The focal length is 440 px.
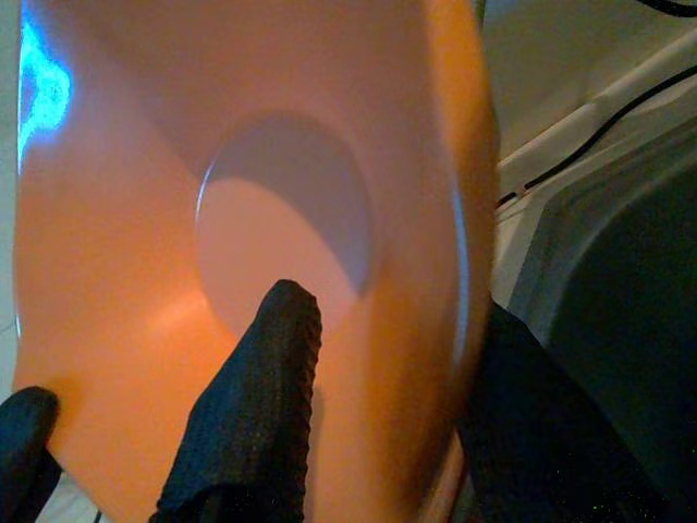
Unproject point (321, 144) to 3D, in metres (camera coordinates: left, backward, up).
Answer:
(0.008, -0.147, 0.038)

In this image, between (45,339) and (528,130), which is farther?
(528,130)

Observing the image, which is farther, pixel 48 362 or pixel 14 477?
pixel 48 362

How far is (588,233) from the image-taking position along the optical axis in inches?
11.71

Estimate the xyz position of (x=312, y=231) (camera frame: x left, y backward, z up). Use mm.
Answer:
(12, -154, 9)

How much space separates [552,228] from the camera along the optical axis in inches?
13.25

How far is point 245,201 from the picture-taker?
0.18m

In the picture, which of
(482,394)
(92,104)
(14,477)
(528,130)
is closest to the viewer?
(482,394)

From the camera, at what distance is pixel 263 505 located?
5.5 centimetres

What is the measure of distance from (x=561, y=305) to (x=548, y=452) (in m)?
0.23

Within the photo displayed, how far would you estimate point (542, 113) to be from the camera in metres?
0.40

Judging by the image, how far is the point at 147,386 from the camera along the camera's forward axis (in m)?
0.19

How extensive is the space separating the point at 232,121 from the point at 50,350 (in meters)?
0.13

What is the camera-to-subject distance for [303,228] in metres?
0.16

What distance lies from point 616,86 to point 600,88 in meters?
0.01

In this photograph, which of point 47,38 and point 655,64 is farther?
point 655,64

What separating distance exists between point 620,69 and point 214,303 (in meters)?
0.37

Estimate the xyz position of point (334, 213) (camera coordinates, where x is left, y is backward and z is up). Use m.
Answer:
(0.004, -0.146, 0.015)

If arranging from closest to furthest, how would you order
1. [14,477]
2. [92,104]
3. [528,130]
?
[14,477], [92,104], [528,130]

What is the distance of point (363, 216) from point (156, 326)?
122mm

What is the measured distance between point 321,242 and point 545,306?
0.18m

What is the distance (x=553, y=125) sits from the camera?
404 millimetres

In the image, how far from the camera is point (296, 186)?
0.16 meters
